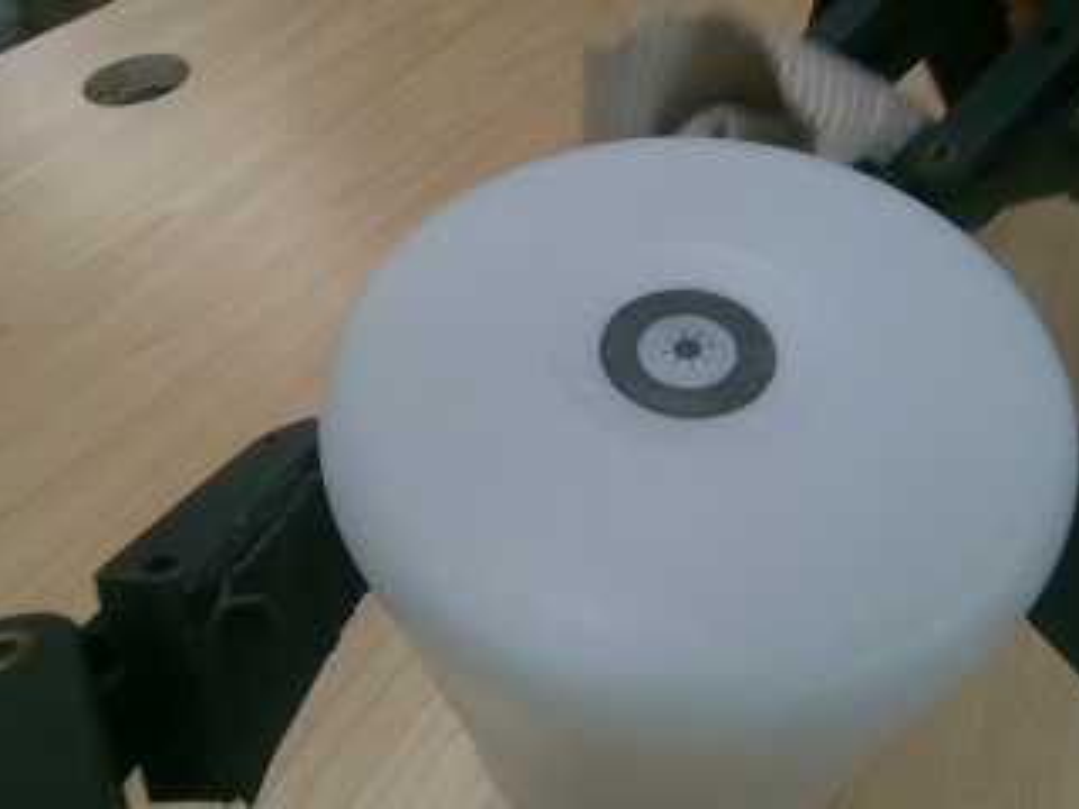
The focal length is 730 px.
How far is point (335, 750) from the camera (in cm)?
16.7
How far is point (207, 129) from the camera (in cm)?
32.2
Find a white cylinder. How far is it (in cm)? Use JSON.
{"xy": [699, 426], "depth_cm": 6.4}
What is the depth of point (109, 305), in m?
0.256
